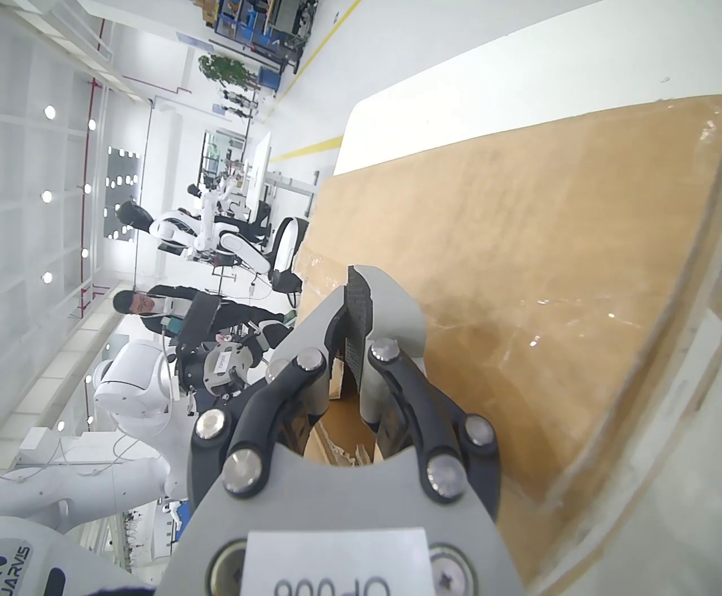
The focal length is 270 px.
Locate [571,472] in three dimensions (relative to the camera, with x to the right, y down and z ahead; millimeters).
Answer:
(68, 58, 77)

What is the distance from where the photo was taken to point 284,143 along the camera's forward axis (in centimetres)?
403.9

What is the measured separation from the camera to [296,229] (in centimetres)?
206.0

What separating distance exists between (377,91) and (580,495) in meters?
2.246

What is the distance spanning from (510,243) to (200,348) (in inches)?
17.00

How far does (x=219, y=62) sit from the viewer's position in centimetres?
449.4

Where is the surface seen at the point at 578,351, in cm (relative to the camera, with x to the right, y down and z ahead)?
(7.0, 2.1, 8.0)

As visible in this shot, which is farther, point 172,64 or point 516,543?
point 172,64

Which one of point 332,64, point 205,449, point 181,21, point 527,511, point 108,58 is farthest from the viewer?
point 108,58

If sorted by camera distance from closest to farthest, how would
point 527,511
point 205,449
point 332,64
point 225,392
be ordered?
point 205,449 → point 527,511 → point 225,392 → point 332,64

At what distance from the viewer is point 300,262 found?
0.315 metres

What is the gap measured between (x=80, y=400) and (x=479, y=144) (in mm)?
6508

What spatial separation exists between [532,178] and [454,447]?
9.6cm

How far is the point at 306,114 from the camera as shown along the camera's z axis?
3281 mm

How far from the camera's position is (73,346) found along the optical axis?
4505mm

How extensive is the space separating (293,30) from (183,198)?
3980 millimetres

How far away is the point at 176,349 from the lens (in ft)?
1.196

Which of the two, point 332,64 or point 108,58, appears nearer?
point 332,64

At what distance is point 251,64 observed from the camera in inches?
177.25

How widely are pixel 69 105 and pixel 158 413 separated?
23.315 ft

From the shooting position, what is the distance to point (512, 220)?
102 millimetres

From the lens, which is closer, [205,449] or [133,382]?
[205,449]

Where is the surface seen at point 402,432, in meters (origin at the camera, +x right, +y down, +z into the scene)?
(0.014, 0.041, 0.073)
